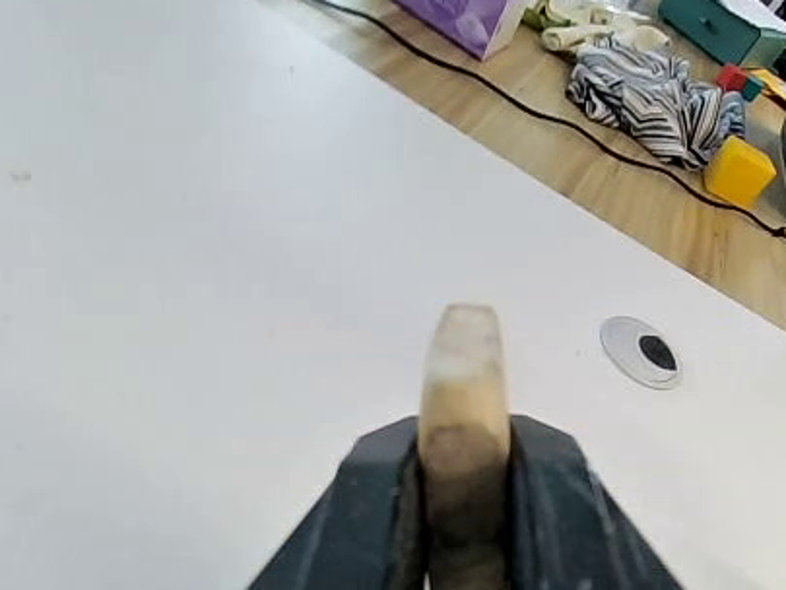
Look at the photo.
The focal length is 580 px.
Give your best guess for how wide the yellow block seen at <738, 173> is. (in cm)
6.2 cm
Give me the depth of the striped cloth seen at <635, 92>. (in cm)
66.0 cm
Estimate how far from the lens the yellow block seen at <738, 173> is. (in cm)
63.1 cm
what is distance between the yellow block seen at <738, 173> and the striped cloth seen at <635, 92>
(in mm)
146 mm
